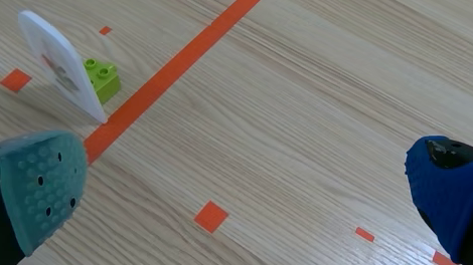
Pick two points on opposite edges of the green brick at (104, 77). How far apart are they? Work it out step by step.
Real span ~ 3.5 cm
Edge pixels: (97, 59), (112, 96)
Apparent span = sqrt((112 - 97)**2 + (96 - 59)**2) = 40 px
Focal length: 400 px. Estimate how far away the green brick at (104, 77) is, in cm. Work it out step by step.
Depth = focal length * real span / apparent span = 400 * 3.5 / 40 = 35.0 cm
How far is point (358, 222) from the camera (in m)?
0.314
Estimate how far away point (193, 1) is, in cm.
41.3
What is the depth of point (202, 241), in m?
0.294
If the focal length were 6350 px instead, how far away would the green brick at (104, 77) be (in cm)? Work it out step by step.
Depth = focal length * real span / apparent span = 6350 * 3.5 / 40 = 555.6 cm
